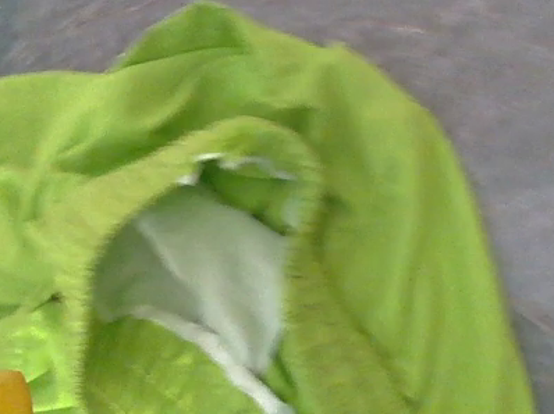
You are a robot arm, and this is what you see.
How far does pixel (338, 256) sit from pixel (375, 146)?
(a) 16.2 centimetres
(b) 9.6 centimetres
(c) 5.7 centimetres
(c)
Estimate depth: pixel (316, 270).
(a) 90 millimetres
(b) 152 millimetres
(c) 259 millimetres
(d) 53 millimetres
(c)
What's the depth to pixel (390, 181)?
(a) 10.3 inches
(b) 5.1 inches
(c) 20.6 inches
(a)
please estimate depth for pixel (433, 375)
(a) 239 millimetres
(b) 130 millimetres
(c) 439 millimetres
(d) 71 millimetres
(a)
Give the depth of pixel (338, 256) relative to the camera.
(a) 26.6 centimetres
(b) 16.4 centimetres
(a)
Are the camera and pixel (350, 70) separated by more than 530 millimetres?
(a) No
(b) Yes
(a)
